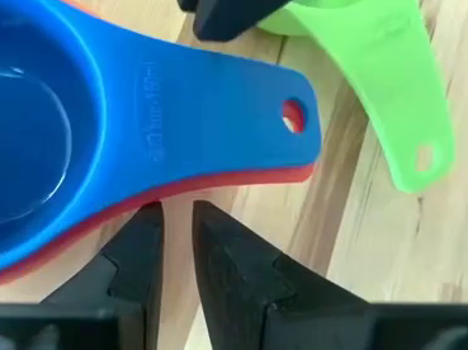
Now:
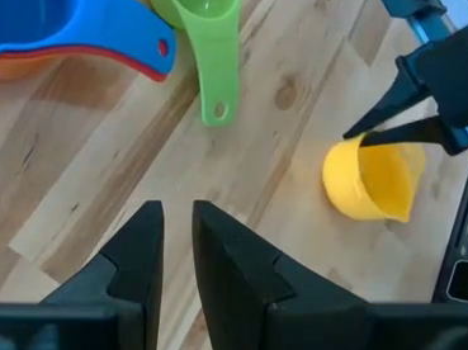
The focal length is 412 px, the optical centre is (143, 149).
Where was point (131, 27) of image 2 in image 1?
[220, 112]
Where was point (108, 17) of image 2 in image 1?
[167, 117]
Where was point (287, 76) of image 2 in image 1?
out of view
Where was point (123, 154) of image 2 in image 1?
hidden
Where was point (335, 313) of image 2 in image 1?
on the gripper
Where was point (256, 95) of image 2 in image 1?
out of view
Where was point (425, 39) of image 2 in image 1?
out of view
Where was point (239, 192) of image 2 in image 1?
out of view
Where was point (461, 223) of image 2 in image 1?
out of view
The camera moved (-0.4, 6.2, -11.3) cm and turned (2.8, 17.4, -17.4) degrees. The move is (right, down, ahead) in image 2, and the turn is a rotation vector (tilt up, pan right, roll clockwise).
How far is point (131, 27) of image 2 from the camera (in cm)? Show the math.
In image 1: (220, 112)
Lens distortion: small
Corrected for the turn = (220, 112) rotated by (-2.8, -17.4, 17.4) degrees = (100, 138)
Parallax in y = 138 - 27 = 111 px
Pixels from centre = 138 - 149 = -11 px
Depth = (focal length × move down - pixels from centre × move ahead) / parallax = (412 × 6.2 - (-11) × (-11.3)) / 111 = (2554.4 - 124.3) / 111 = 2430.1 / 111 = 21.9 cm
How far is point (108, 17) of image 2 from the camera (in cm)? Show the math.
In image 1: (167, 117)
Lens distortion: small
Corrected for the turn = (167, 117) rotated by (-2.8, -17.4, 17.4) degrees = (48, 126)
Parallax in y = 126 - 17 = 109 px
Pixels from centre = 126 - 149 = -23 px
Depth = (focal length × move down - pixels from centre × move ahead) / parallax = (412 × 6.2 - (-23) × (-11.3)) / 109 = (2554.4 - 259.9) / 109 = 2294.5 / 109 = 21.1 cm
